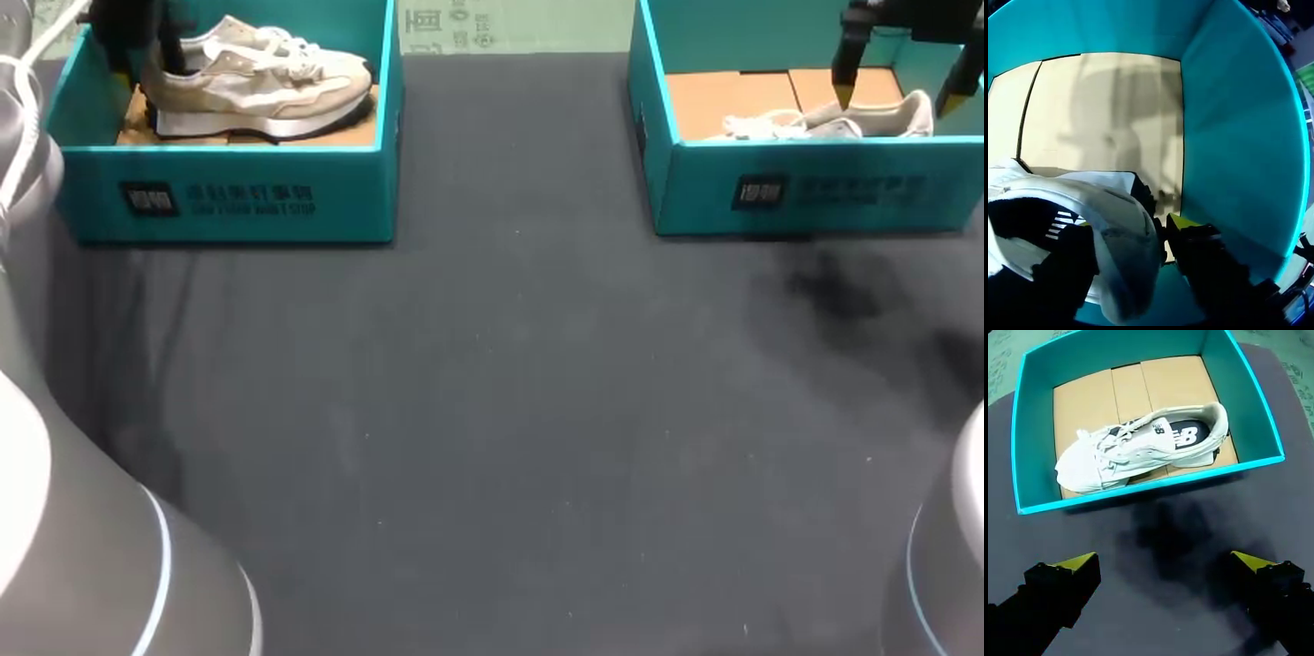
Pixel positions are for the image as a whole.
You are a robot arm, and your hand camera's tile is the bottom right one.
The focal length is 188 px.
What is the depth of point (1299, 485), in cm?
35.6
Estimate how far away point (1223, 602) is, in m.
0.331
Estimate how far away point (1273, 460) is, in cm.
20.8
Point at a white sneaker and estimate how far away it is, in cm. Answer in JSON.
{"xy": [1142, 448], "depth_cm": 23.0}
